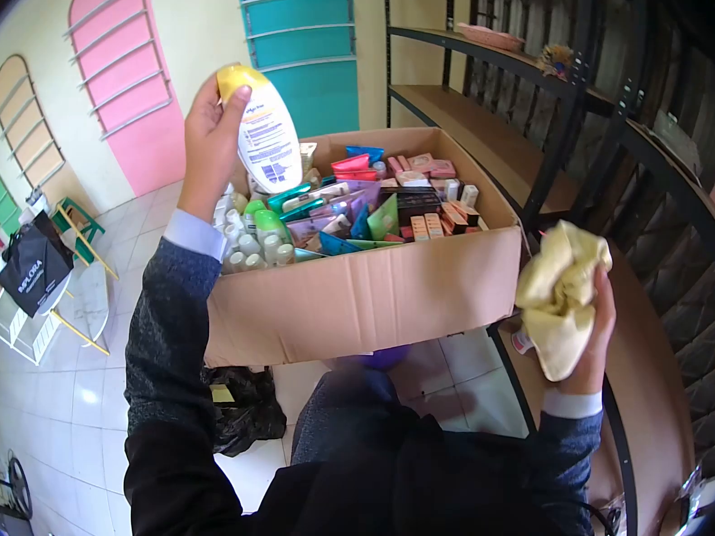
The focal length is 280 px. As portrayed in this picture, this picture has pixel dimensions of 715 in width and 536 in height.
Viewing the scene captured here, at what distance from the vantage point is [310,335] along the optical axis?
0.387 metres

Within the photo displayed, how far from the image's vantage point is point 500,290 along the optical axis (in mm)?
404

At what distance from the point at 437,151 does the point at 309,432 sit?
69.5cm

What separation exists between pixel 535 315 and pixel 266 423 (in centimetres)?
84.2

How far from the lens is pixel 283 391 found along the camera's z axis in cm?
84.1

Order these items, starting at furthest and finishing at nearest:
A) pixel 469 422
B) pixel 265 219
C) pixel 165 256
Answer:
pixel 469 422, pixel 265 219, pixel 165 256

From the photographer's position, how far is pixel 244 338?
1.242 feet

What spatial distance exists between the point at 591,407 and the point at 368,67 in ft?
5.873

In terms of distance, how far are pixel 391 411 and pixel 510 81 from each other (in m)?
1.633

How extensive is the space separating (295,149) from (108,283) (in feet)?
4.629

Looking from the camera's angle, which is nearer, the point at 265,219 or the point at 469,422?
the point at 265,219

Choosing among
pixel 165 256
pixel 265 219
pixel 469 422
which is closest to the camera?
pixel 165 256

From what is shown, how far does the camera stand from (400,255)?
0.363 meters

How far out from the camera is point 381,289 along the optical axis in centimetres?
37.6

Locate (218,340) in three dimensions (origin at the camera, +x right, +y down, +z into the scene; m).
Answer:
(-0.215, 0.111, 0.382)

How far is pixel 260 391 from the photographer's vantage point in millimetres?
831

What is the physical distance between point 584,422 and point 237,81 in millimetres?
526

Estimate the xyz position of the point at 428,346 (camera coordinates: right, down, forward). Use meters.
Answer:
(0.252, 0.276, 0.935)

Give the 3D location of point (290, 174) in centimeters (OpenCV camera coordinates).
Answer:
(-8.0, -11.4, 31.7)

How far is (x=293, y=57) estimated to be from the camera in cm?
125.0

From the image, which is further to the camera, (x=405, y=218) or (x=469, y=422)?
(x=469, y=422)

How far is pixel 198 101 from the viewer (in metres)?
0.189
